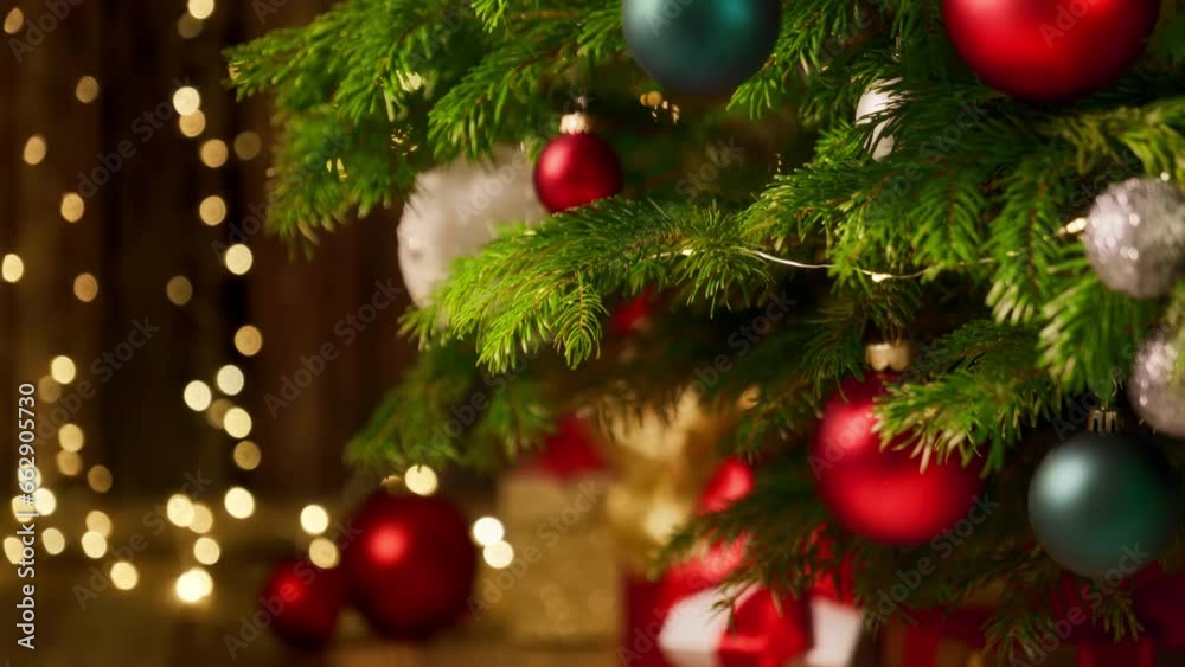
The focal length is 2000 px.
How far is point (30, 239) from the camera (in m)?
1.471
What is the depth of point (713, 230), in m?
0.879
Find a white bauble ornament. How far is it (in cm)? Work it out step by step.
Location: (461, 215)
Endpoints: (399, 270), (526, 156)
Apparent size = sqrt((526 - 399)^2 + (270 - 156)^2) = 171 px
Real size: about 9.6 cm
Distance from the camera = focal length * real size / apparent size = 2000 * 9.6 / 171 = 112.3 cm
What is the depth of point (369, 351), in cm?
169.2
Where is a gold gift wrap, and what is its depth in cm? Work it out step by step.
Location: (558, 560)
Endpoints: (549, 475), (567, 643)
Apparent size = sqrt((567 - 549)^2 + (643 - 475)^2) = 169 px
Real size: about 12.4 cm
Distance from the camera = focal length * real size / apparent size = 2000 * 12.4 / 169 = 146.7 cm
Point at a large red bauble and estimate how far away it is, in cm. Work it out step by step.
Location: (884, 475)
Endpoints: (822, 419), (945, 530)
Apparent size = sqrt((945 - 822)^2 + (530 - 419)^2) = 166 px
Real size: about 7.5 cm
Distance from the camera = focal length * real size / apparent size = 2000 * 7.5 / 166 = 90.4 cm
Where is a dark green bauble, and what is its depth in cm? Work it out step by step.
Location: (1103, 505)
Endpoints: (1029, 510), (1176, 500)
Apparent size = sqrt((1176 - 1029)^2 + (510 - 500)^2) = 147 px
Real size: about 6.1 cm
Distance from the camera = focal length * real size / apparent size = 2000 * 6.1 / 147 = 83.0 cm
